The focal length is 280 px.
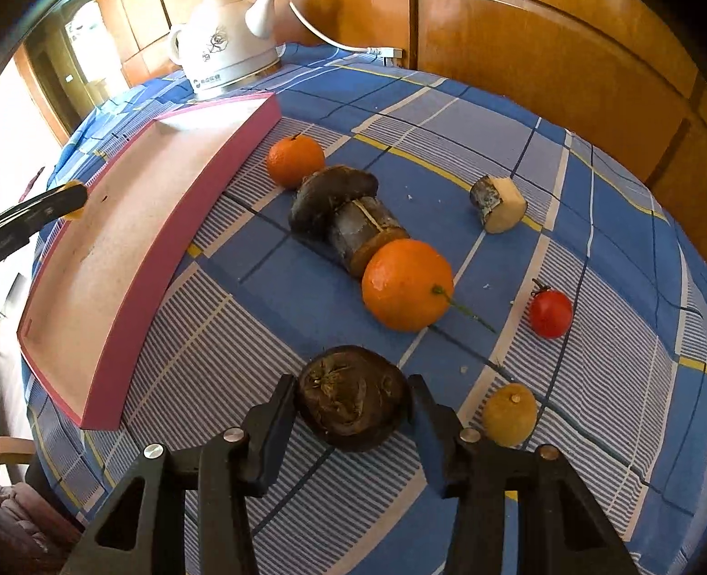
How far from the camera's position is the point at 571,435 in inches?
3.94

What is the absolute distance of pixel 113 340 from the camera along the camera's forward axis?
0.106 metres

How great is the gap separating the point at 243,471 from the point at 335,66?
1.489 feet

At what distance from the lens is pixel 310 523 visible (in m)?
0.090

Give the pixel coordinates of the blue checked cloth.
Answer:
[606,353]

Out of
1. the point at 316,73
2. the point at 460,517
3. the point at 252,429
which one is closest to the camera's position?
the point at 460,517

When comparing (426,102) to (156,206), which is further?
(426,102)

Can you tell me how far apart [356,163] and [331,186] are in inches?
3.16

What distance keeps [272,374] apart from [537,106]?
43.0 cm

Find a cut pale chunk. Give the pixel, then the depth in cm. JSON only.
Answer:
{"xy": [500, 203], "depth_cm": 14.0}

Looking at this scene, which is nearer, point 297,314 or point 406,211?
point 297,314

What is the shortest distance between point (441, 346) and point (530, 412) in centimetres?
5.5

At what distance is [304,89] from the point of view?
0.270 metres

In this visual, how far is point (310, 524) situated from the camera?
0.090 meters

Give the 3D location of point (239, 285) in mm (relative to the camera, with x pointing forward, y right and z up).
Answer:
(151, -65, 2)

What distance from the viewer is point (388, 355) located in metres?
0.130

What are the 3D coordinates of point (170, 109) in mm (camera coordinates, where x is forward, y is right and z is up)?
(325, -304, 307)

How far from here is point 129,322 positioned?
118 millimetres

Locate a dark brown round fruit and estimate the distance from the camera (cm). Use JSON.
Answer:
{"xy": [351, 396], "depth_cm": 9.9}

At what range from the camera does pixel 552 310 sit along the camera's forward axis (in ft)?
0.383

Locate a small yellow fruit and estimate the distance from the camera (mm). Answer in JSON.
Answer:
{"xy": [512, 414], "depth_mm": 94}

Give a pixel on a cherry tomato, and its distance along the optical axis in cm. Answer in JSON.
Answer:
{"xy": [550, 313], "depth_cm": 11.7}
